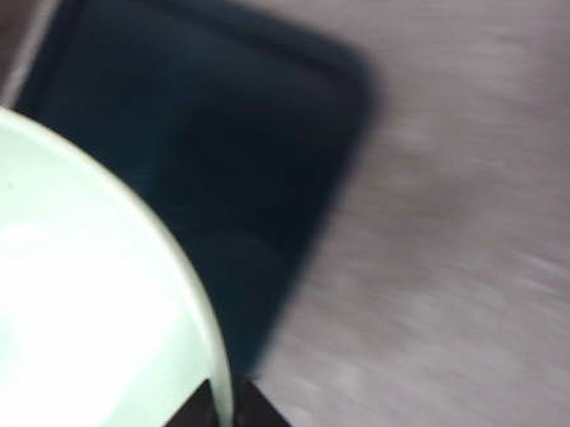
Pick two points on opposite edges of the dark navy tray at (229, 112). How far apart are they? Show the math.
Real span ≈ 15.8 cm
Edges: (26, 81), (318, 223)
Span in pixels = √((318 - 26)² + (223 - 81)²) = 325 px
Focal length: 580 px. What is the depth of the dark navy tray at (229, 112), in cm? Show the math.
Depth = focal length × real span / span in pixels = 580 × 15.8 / 325 = 28.2 cm
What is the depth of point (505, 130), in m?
0.253
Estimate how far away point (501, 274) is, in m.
0.251
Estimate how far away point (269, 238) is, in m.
0.264
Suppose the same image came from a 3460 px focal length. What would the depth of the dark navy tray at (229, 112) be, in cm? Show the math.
Depth = focal length × real span / span in pixels = 3460 × 15.8 / 325 = 168.2 cm
